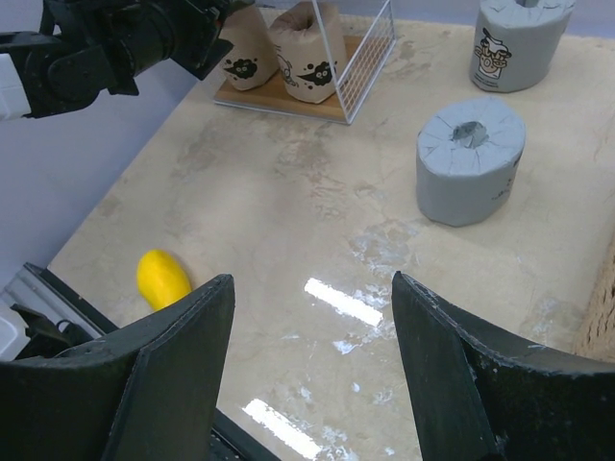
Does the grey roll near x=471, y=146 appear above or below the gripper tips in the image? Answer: above
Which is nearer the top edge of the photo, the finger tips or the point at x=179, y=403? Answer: the finger tips
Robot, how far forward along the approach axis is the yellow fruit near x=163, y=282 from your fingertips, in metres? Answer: about 0.195 metres
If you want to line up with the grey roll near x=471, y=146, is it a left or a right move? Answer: right
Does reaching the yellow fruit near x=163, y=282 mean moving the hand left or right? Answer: left
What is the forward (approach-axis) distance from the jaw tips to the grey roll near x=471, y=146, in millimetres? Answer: about 250 millimetres
